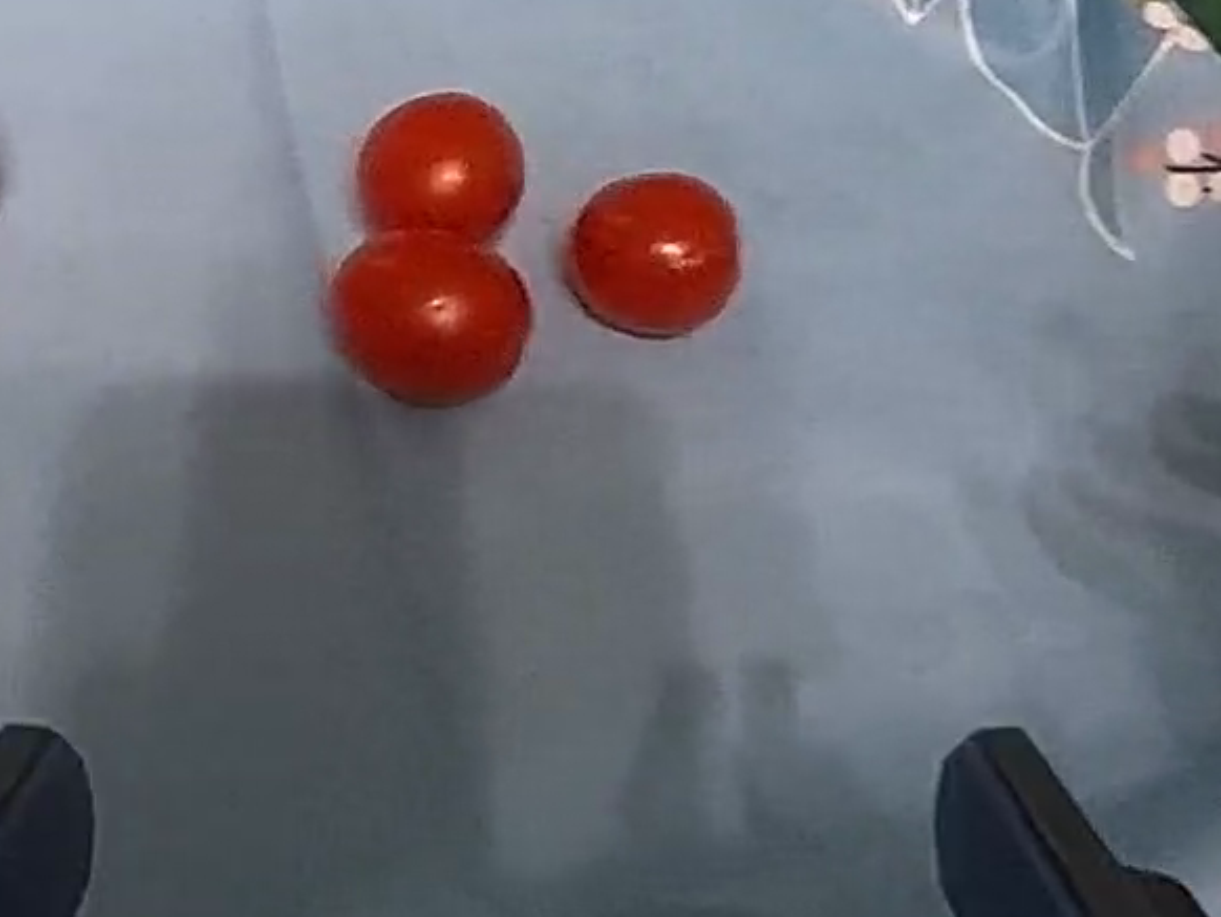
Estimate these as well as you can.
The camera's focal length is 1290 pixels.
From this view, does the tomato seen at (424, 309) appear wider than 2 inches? no
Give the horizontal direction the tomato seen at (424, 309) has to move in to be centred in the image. right
